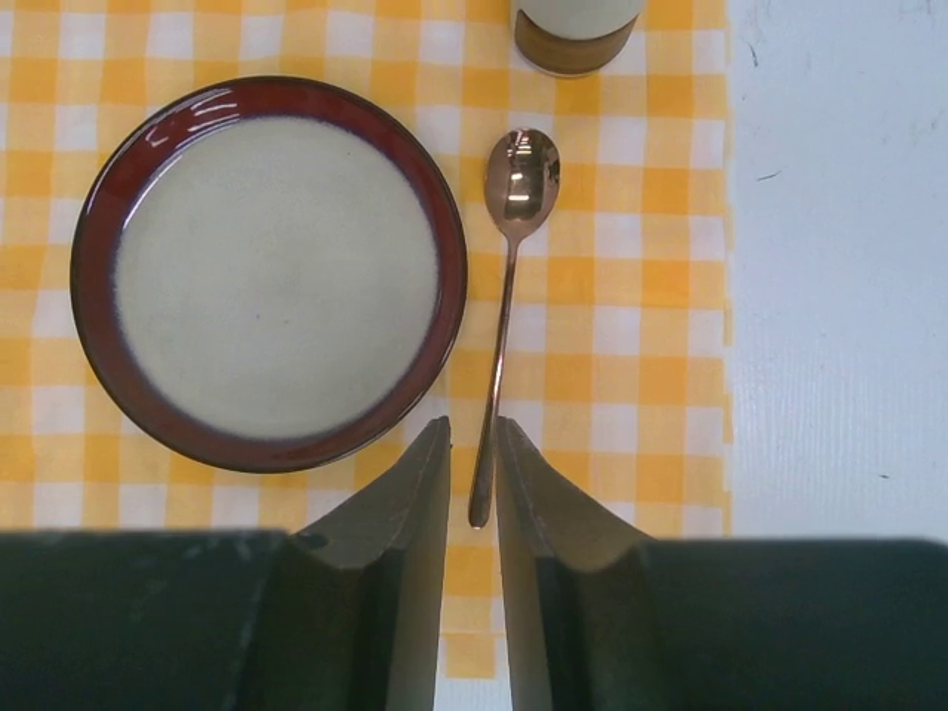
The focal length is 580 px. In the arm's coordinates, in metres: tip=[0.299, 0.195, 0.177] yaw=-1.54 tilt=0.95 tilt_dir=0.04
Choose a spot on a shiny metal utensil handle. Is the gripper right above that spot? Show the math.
Shiny metal utensil handle: at (479, 507)
Spot straight below the gripper: (478, 416)
Error right in the image: about 0.000 m
Error up in the image: about -0.048 m
Image right, in the arm's axes = (cos(yaw), sin(yaw)) = (cos(-1.54), sin(-1.54)) = (0.031, -1.000)
Image up, in the arm's axes = (-sin(yaw), cos(yaw)) = (1.000, 0.031)
Move = error right * image right + error up * image up = 0.000 * (0.031, -1.000) + (-0.048) * (1.000, 0.031) = (-0.048, -0.001) m
New position = tip + move = (0.299, 0.195) + (-0.048, -0.001) = (0.251, 0.194) m
Distance to move = sqrt((-0.048)^2 + (-0.001)^2) = 0.048 m
Lined up (within 0.02 m)? 0.048 >= 0.02, so no
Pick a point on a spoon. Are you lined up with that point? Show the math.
Spoon: at (522, 181)
Spot straight below the gripper: (478, 416)
Error right in the image: about 0.023 m
Error up in the image: about 0.118 m
Image right, in the arm's axes = (cos(yaw), sin(yaw)) = (cos(-1.54), sin(-1.54)) = (0.031, -1.000)
Image up, in the arm's axes = (-sin(yaw), cos(yaw)) = (1.000, 0.031)
Move = error right * image right + error up * image up = 0.023 * (0.031, -1.000) + 0.118 * (1.000, 0.031) = (0.119, -0.019) m
New position = tip + move = (0.299, 0.195) + (0.119, -0.019) = (0.418, 0.176) m
Distance to move = sqrt(0.119^2 + (-0.019)^2) = 0.121 m
Lined up (within 0.02 m)? 0.121 >= 0.02, so no
